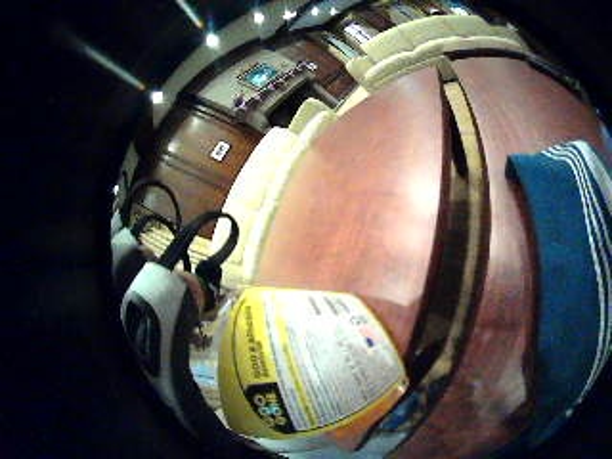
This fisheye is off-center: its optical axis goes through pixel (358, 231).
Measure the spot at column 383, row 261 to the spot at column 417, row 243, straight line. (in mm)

That's roughly 30 mm.

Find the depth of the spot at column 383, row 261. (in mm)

About 120 mm from the camera.

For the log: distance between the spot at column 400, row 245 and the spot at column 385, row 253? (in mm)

My estimate is 14 mm.

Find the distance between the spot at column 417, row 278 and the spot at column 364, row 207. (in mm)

Roughly 93 mm in a straight line.

